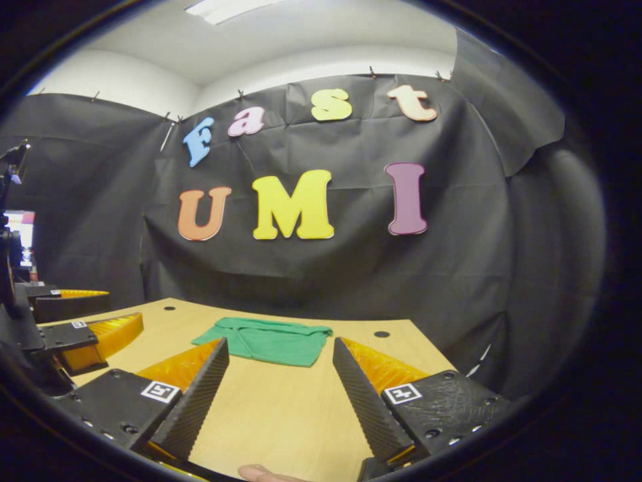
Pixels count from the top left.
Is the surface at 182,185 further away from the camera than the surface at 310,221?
Yes

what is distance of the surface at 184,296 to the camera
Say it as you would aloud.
Ninety-two centimetres

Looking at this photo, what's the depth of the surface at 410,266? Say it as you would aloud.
Seventy-six centimetres

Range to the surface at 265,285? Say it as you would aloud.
Eighty-seven centimetres

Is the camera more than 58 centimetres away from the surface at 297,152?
Yes

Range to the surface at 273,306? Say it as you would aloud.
Eighty-seven centimetres

